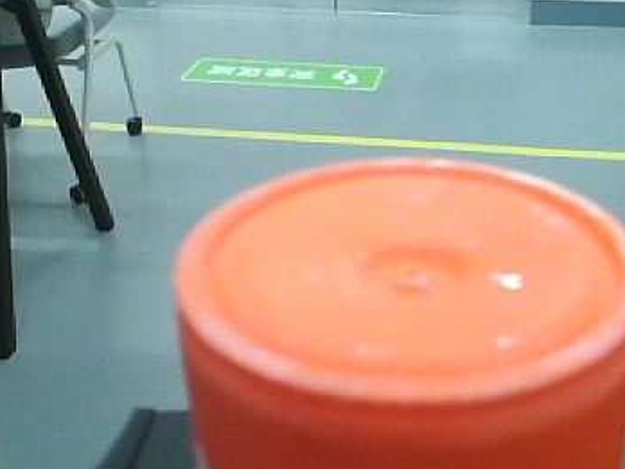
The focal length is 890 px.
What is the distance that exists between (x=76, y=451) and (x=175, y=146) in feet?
4.654

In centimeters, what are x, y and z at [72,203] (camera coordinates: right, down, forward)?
(-66.5, -8.7, 254.6)

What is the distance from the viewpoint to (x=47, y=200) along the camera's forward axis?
2.577 meters

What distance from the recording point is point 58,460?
1.634 m

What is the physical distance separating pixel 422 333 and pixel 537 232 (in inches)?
0.76

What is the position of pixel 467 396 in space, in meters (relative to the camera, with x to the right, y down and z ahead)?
(0.012, 0.012, 0.067)

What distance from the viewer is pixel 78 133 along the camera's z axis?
223.2 centimetres

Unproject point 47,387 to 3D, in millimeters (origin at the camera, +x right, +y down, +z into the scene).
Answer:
(-522, 302, 1824)

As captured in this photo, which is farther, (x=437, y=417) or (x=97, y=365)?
(x=97, y=365)

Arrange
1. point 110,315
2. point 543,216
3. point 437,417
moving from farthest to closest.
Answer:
point 110,315 → point 543,216 → point 437,417

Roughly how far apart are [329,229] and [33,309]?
6.871ft

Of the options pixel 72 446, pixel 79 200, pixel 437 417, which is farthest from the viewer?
pixel 79 200

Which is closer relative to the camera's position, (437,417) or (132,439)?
(437,417)

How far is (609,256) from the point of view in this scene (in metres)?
0.082

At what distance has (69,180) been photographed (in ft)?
8.830

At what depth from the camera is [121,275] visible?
2.194 metres

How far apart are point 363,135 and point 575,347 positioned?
286.9cm

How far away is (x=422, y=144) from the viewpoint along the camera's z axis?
2839 mm

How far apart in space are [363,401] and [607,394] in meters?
0.020

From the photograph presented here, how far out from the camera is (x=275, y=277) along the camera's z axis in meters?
0.081

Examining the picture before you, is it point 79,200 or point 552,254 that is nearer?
point 552,254

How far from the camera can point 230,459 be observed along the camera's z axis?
7.6cm
